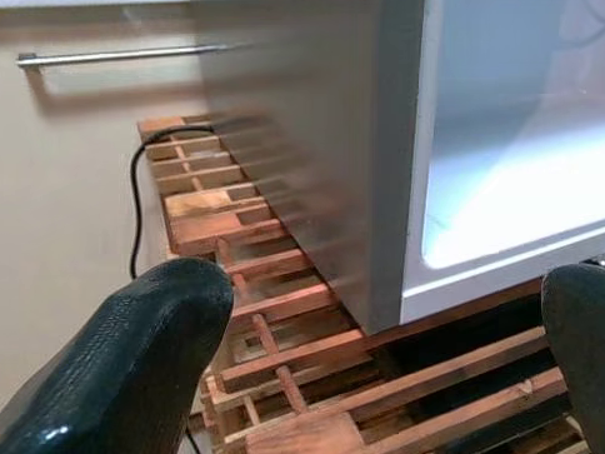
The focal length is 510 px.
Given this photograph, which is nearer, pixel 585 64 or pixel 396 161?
pixel 396 161

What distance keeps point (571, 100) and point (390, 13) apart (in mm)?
417

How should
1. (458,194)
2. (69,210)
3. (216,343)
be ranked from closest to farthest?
(216,343)
(458,194)
(69,210)

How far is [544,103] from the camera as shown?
1.697 feet

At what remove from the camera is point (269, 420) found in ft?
0.887

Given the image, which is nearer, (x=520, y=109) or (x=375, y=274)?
(x=375, y=274)

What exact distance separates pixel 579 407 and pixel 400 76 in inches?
5.89

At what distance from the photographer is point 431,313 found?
0.295 metres

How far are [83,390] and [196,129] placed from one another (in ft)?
1.782

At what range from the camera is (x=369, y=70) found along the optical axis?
0.209m

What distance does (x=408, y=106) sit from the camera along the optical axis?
211 mm

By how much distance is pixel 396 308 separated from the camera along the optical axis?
0.276 m

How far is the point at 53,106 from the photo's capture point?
1.932 ft

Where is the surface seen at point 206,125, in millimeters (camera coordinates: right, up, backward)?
(-106, 112, -579)

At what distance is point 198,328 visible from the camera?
8.5 centimetres

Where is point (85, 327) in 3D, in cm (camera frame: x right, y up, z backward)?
(-2.9, -1.4, -7.1)

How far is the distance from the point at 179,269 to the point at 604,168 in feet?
1.331

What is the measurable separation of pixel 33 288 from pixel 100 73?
303 mm

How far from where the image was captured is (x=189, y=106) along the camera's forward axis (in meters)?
0.642

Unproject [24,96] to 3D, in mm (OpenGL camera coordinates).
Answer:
(-298, 140, -574)

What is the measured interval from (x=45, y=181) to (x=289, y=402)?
489 mm

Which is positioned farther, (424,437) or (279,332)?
(279,332)

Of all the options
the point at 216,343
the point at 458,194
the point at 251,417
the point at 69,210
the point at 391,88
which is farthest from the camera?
the point at 69,210
